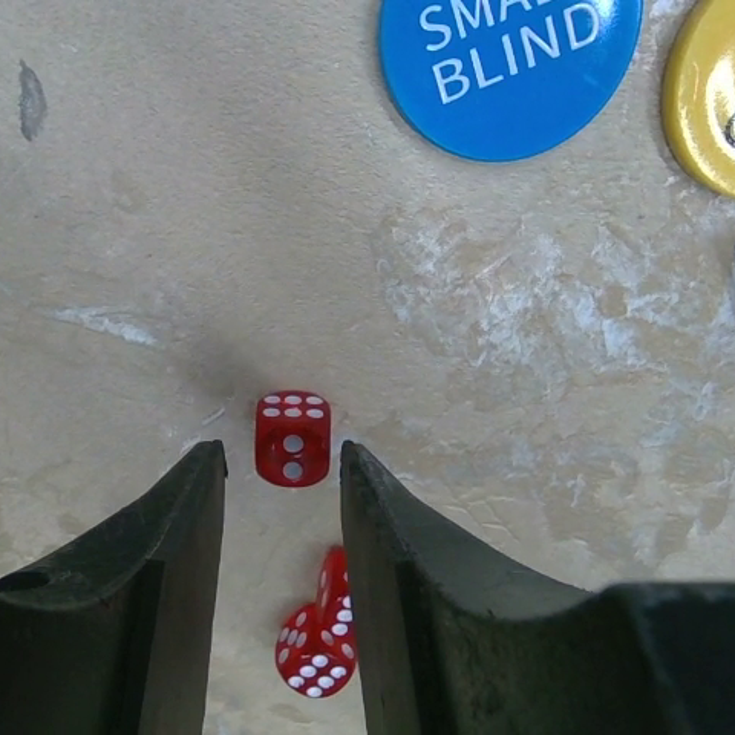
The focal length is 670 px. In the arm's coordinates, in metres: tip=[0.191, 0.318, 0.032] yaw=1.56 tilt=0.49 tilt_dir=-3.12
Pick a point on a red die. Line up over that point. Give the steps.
Red die: pixel (294, 414)
Going straight down, the gripper lands at: (278, 485)
Gap right in the image ≈ 0.004 m
Gap up in the image ≈ 0.016 m
Image right, in the arm's axes = (cos(yaw), sin(yaw)) = (cos(1.56), sin(1.56)) = (0.011, 1.000)
Image up, in the arm's axes = (-sin(yaw), cos(yaw)) = (-1.000, 0.011)
Move = gap right · image right + gap up · image up = 0.004 · (0.011, 1.000) + 0.016 · (-1.000, 0.011) = (-0.016, 0.004) m
Goal = tip + move = (0.191, 0.318) + (-0.016, 0.004) = (0.175, 0.322) m
Distance to move = √((-0.016)² + 0.004²) = 0.016 m
Lined up before the move (within 0.02 m)? 0.016 < 0.02, so yes
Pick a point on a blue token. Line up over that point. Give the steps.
Blue token: pixel (501, 68)
Going straight down, the gripper lands at: (278, 485)
Gap right in the image ≈ 0.043 m
Gap up in the image ≈ 0.088 m
Image right, in the arm's axes = (cos(yaw), sin(yaw)) = (cos(1.56), sin(1.56)) = (0.011, 1.000)
Image up, in the arm's axes = (-sin(yaw), cos(yaw)) = (-1.000, 0.011)
Move = gap right · image right + gap up · image up = 0.043 · (0.011, 1.000) + 0.088 · (-1.000, 0.011) = (-0.088, 0.044) m
Goal = tip + move = (0.191, 0.318) + (-0.088, 0.044) = (0.103, 0.362) m
Distance to move = √((-0.088)² + 0.044²) = 0.098 m
Lined up before the move (within 0.02 m)? 0.098 ≥ 0.02, so no
